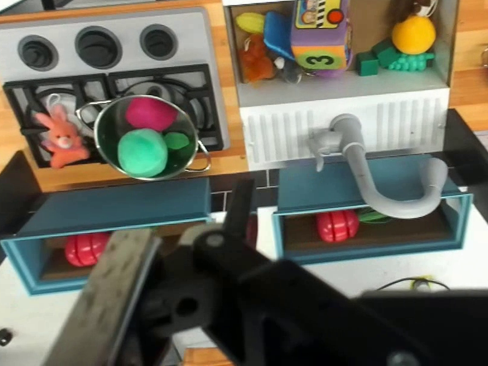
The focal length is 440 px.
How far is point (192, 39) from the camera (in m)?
0.588
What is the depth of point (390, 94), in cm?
63.7
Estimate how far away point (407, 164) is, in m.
0.621
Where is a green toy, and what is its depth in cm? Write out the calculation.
Position in the image: (143, 152)
Endpoints: (117, 153), (167, 153)
Size in the image = 167 - 117 = 50 px
True size: about 6.2 cm
Depth = focal length * true size / size in the image = 440 * 6.2 / 50 = 54.6 cm
